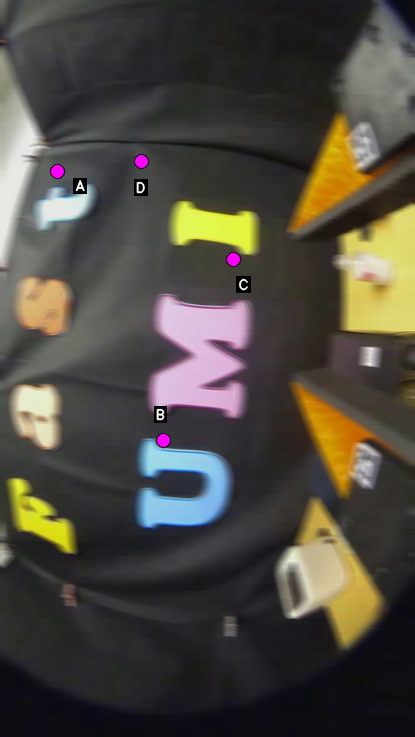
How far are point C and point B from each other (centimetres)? Estimated: 61.7 cm.
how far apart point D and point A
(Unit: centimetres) roughly 42.5 cm
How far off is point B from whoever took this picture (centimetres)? 85.6 cm.
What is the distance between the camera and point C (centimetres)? It's about 83.1 cm away.
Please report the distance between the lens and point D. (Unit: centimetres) The depth is 78.5 cm.
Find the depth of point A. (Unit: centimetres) Looks like 76.4 cm.
